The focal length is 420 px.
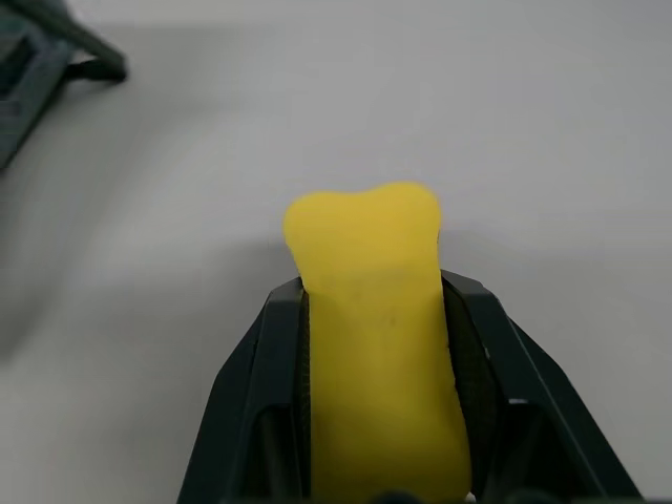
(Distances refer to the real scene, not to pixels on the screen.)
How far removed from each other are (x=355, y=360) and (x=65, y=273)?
111 millimetres

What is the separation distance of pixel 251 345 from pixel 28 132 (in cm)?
18.3

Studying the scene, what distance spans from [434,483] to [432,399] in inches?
0.55

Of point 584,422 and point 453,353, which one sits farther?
point 453,353

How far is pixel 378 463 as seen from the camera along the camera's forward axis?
0.243ft

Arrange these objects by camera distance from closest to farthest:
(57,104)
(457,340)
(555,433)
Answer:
(555,433) < (457,340) < (57,104)

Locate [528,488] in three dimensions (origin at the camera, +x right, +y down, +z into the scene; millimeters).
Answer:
(30, 36, 62)

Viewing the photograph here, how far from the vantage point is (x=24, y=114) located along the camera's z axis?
178 millimetres

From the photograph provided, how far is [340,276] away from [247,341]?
0.086 feet

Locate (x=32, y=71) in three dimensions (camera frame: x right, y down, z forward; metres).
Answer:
(-0.131, -0.079, 0.180)

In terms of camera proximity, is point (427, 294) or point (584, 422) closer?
point (584, 422)

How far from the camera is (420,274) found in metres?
0.09

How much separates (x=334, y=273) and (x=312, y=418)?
0.099ft

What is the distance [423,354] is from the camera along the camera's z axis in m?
0.08

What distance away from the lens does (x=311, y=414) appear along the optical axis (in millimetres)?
79

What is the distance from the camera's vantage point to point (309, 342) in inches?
3.29

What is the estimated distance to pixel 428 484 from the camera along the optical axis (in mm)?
72

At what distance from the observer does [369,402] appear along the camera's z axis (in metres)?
0.08

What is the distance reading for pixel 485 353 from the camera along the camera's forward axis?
6.7cm

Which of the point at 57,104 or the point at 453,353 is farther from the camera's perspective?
the point at 57,104

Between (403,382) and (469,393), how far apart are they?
0.49 inches

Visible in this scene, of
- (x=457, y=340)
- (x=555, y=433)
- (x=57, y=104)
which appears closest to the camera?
(x=555, y=433)

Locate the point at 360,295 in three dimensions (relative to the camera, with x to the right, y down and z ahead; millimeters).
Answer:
(6, 9, 88)
